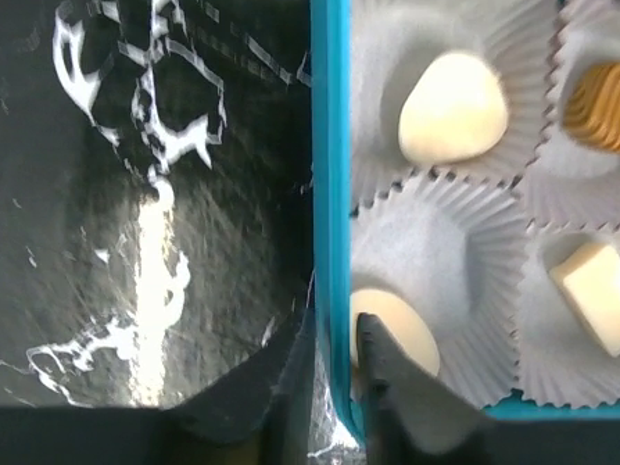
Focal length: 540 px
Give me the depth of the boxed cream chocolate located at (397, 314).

About 18.1 cm.

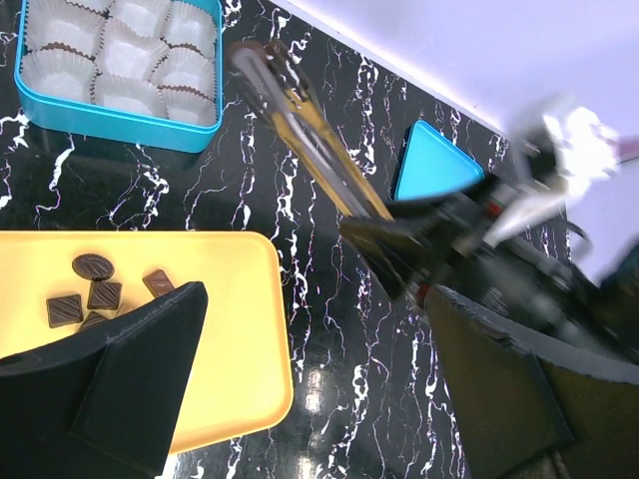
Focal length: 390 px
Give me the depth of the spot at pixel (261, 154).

About 50.9 cm.

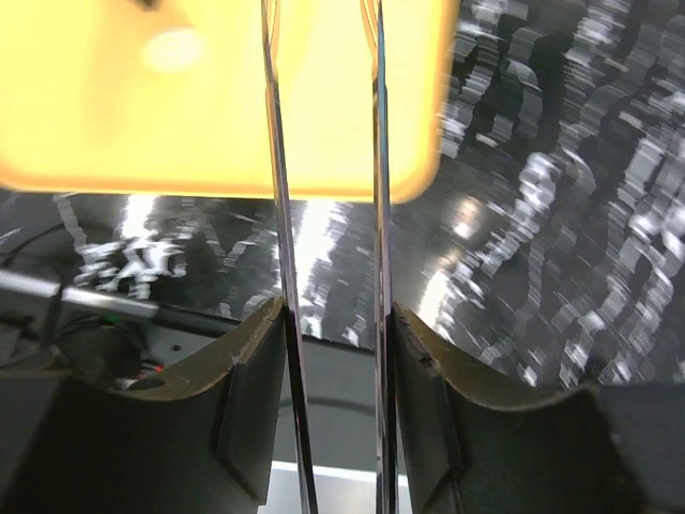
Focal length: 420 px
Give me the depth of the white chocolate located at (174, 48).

About 26.4 cm.

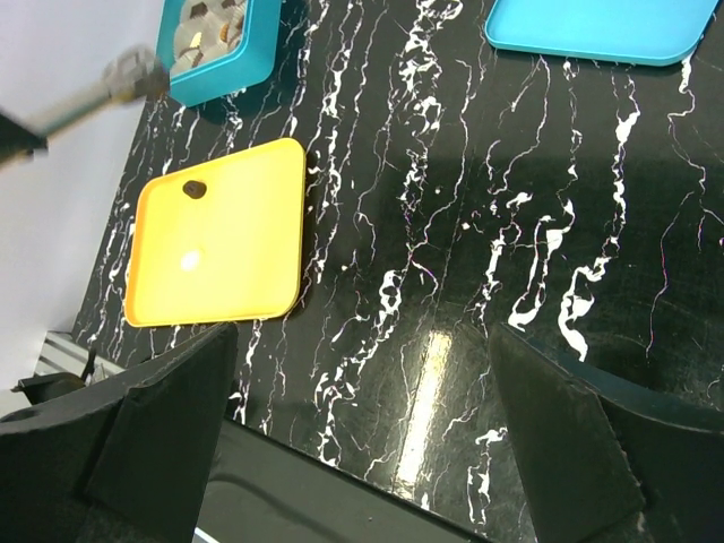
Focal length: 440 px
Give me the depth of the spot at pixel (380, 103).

About 50.0 cm.

